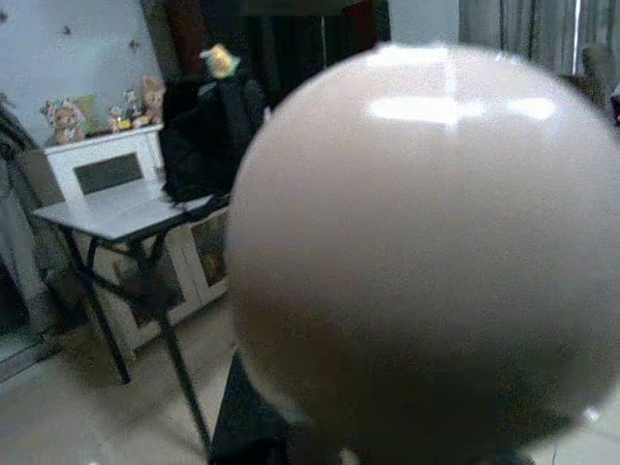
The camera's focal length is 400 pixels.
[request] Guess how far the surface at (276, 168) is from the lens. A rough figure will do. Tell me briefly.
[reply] 3 in.
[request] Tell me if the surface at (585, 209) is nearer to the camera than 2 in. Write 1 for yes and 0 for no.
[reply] 0
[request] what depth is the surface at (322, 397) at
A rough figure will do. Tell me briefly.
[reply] 3 in, roughly.
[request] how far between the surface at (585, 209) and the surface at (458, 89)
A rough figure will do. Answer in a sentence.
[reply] My estimate is 1 in.
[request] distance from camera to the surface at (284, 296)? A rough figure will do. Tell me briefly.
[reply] 3 in, roughly.
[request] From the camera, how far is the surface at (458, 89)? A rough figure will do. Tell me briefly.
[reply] About 3 in.
